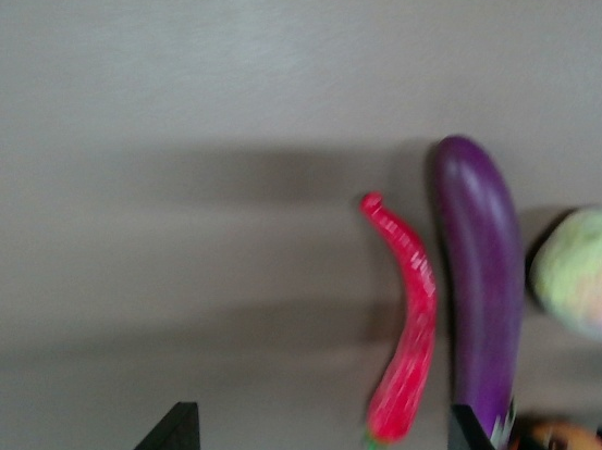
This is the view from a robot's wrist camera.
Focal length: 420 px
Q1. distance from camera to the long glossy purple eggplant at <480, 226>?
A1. 22.4 centimeters

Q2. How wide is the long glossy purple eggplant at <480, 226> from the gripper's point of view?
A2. 4.1 centimeters

